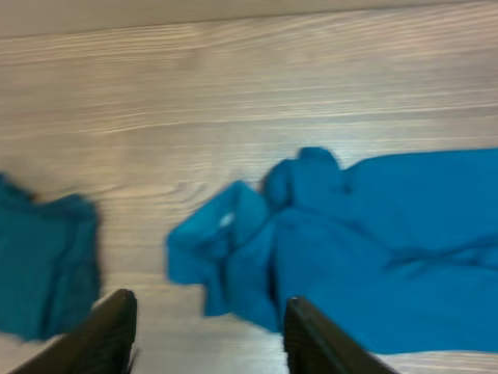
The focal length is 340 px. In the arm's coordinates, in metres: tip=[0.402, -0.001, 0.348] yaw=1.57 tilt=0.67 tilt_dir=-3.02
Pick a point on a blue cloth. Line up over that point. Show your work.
Blue cloth: pixel (399, 238)
Going straight down, the gripper lands at: (238, 269)
Gap right in the picture ≈ 0.204 m
Gap up in the picture ≈ 0.039 m
Picture right, in the arm's axes = (cos(yaw), sin(yaw)) = (cos(1.57), sin(1.57)) = (0.001, 1.000)
Picture up, in the arm's axes = (-sin(yaw), cos(yaw)) = (-1.000, 0.001)
Move = gap right × picture right + gap up × picture up = 0.204 × (0.001, 1.000) + 0.039 × (-1.000, 0.001) = (-0.039, 0.204) m
Target = tip + move = (0.402, -0.001) + (-0.039, 0.204) = (0.363, 0.203) m
Length of the move = √((-0.039)² + 0.204²) = 0.208 m
Lined up already (within 0.02 m)? 0.208 ≥ 0.02, so no
